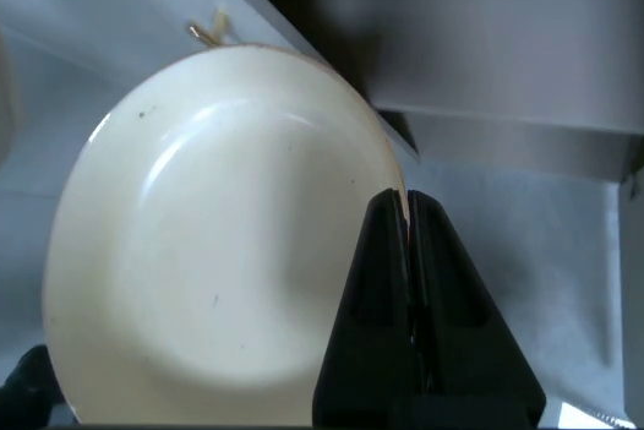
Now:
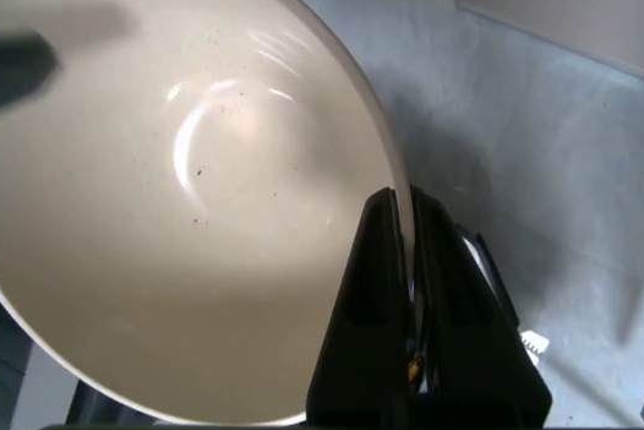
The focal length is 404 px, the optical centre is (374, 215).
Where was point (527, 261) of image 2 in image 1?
[516, 313]
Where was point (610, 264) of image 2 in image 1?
[576, 303]
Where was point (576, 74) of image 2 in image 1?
[510, 178]
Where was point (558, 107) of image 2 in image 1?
[506, 201]
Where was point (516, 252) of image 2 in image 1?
[507, 309]
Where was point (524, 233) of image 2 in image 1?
[509, 293]
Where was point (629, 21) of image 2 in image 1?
[515, 149]
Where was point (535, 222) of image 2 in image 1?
[514, 283]
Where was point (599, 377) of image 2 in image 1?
[599, 397]
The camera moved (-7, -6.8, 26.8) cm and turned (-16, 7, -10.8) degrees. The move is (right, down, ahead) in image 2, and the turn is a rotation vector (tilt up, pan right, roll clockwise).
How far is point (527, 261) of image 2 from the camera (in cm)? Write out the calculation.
Same point in image 1: (516, 313)
Lens distortion: small
Without the rotation = (516, 313) rotated by (16, -7, 10.8) degrees = (450, 216)
Parallax in x = 450 - 527 = -77 px
Pixels from centre = 450 - 374 = 76 px
Depth = (focal length * move right - pixels from centre * move ahead) / parallax = (404 * (-7) - 76 * 26.8) / (-77) = (-2828 - 2036.8) / (-77) = -4864.8 / (-77) = 63.2 cm
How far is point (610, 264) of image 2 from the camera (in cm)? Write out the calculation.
Same point in image 1: (576, 303)
Lens distortion: small
Without the rotation = (576, 303) rotated by (16, -7, 10.8) degrees = (505, 217)
Parallax in x = 505 - 610 = -105 px
Pixels from centre = 505 - 374 = 131 px
Depth = (focal length * move right - pixels from centre * move ahead) / parallax = (404 * (-7) - 131 * 26.8) / (-105) = (-2828 - 3510.8) / (-105) = -6338.8 / (-105) = 60.4 cm
